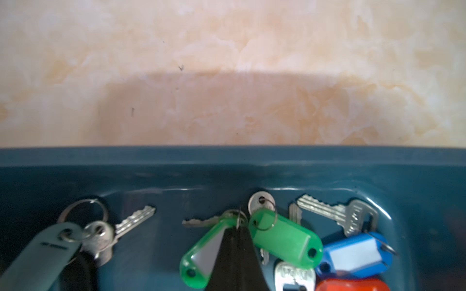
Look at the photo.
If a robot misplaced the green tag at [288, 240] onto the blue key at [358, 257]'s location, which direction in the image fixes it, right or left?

left

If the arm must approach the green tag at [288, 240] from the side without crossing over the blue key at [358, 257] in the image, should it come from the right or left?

left

